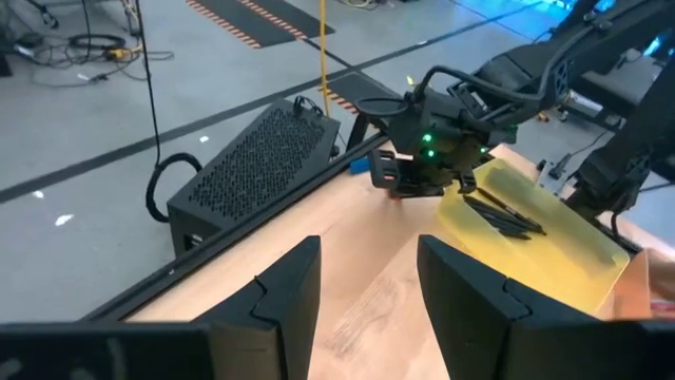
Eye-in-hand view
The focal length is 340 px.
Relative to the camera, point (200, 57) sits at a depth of 2.4m.
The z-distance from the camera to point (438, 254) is 0.1m.
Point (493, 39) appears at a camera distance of 4.4m.
